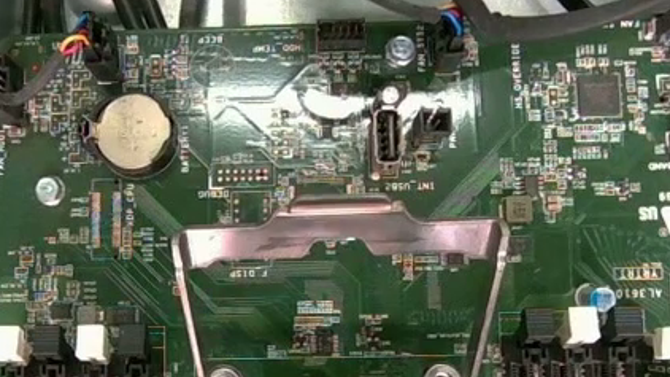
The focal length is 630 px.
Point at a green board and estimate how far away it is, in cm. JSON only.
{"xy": [337, 325], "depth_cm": 16.3}
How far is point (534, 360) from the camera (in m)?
0.15
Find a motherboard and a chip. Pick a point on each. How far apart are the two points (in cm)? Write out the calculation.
Motherboard: pixel (629, 155), depth ≈ 16.4 cm
Chip: pixel (597, 88), depth ≈ 16.5 cm
Difference across the image ≈ 1.9 cm
Depth difference = 16.5 - 16.4 = 0.1 cm
Distance = √(difference across the image² + depth difference²) = √(1.9² + 0.1²) = 1.9 cm
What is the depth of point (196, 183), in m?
0.17
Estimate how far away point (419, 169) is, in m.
0.17
